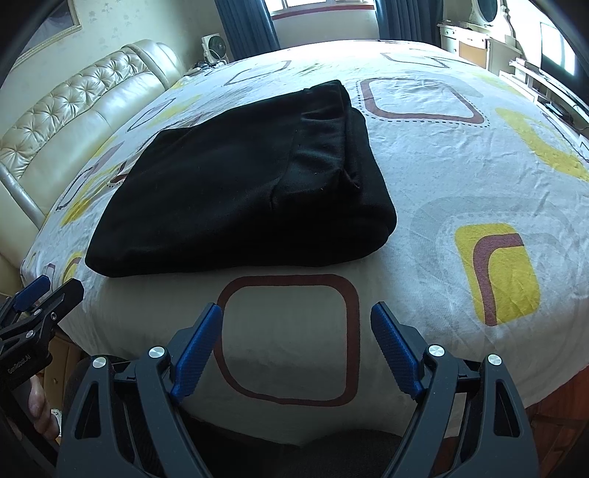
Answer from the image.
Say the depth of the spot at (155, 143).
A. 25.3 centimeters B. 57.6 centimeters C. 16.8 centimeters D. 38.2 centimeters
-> A
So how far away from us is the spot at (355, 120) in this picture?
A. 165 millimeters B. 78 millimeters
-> A
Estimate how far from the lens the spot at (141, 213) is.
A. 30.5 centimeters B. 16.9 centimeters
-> B
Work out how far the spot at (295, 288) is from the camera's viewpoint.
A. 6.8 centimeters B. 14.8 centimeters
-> B
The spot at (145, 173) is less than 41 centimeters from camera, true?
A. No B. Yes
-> B
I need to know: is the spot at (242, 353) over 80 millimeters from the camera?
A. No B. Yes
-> B
